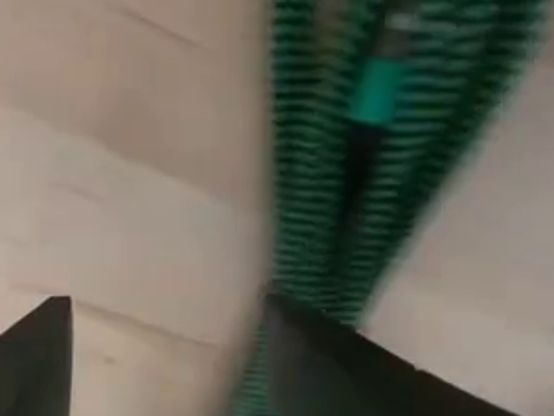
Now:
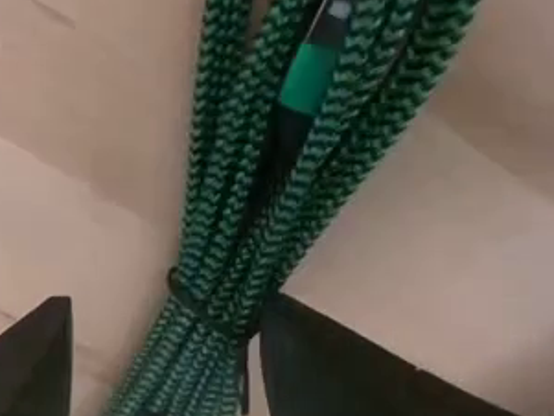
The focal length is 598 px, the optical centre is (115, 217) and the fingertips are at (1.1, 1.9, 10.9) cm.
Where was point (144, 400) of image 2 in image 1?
[256, 406]
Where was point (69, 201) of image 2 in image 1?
[185, 212]
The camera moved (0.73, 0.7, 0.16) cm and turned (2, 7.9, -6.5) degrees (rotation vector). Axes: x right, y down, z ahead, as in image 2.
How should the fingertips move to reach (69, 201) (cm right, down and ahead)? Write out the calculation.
In image 1: (185, 212)
Lens distortion: small
With the camera's turn undone = (185, 212) rotated by (-2, -7.9, 6.5) degrees = (101, 236)
Disparity in y = 236 - 201 = 35 px
Pixels from centre = 236 - 217 = 19 px
Depth = (focal length * move down - pixels from centre * move ahead) / disparity = (598 * 0.7 - 19 * 0.16) / 35 = (418.6 - 3.04) / 35 = 415.56 / 35 = 11.9 cm
Right of the camera = (x - centre x) * depth / focal length = (69 - 115) * 11.9 / 598 = -0.9 cm
Down from the camera = (y - centre y) * depth / focal length = (201 - 217) * 11.9 / 598 = -0.3 cm
From the fingertips = (right, down, depth) - fingertips = (-0.9, -0.3, 11.9) - (1.1, 1.9, 10.9) = (-2.0, -2.2, 1.0) cm
Between the fingers? no
